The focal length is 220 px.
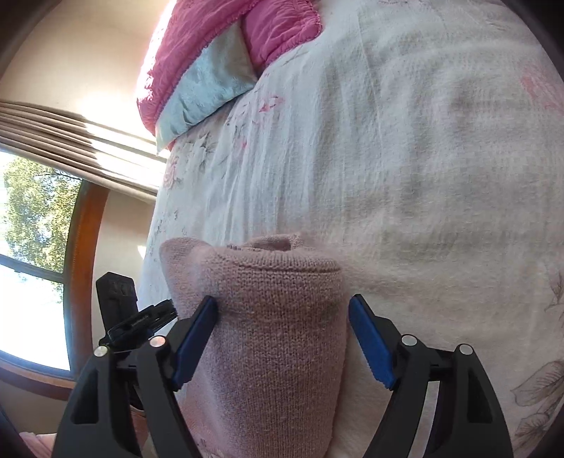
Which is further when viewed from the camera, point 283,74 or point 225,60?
point 225,60

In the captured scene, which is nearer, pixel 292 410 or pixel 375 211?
pixel 292 410

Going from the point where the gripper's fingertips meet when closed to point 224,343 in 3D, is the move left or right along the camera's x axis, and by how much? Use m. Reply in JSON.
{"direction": "left", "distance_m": 0.034}

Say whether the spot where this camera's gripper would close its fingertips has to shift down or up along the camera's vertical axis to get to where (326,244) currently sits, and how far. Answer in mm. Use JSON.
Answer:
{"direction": "up", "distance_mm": 32}

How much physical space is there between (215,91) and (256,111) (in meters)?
0.194

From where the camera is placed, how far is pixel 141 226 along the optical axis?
1.092 metres

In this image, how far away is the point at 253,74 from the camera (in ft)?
1.076

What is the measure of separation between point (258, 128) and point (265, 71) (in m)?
0.132

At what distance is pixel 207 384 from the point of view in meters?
0.118

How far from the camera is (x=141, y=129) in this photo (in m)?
0.933

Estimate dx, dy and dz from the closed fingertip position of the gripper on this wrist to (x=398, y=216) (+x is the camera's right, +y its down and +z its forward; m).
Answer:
(0.082, -0.053, 0.009)

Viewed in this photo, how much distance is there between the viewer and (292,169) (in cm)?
22.9

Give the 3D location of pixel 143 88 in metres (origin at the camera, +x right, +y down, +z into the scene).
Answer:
(-0.438, -0.477, 0.450)

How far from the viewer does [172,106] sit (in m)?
0.472

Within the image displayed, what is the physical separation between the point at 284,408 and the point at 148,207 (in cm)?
132.7

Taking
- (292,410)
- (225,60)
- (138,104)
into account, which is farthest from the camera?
(138,104)

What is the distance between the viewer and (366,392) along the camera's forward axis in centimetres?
12.2

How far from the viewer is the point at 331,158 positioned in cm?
19.3

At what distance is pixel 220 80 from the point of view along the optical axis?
356 mm

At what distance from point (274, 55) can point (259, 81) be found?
2.84 inches

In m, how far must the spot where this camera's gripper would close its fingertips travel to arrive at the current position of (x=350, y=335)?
0.063

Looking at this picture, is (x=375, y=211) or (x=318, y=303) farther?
(x=375, y=211)

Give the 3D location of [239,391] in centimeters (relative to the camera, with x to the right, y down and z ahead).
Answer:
(-2.6, 9.2, 10.6)

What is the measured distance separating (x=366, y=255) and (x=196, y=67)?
22.03 inches

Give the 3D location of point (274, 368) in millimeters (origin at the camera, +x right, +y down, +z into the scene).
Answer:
(-4, 73, 108)

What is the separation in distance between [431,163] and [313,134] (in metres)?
0.126

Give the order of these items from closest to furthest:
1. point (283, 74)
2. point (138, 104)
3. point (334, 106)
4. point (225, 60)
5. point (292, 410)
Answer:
point (292, 410), point (334, 106), point (283, 74), point (225, 60), point (138, 104)
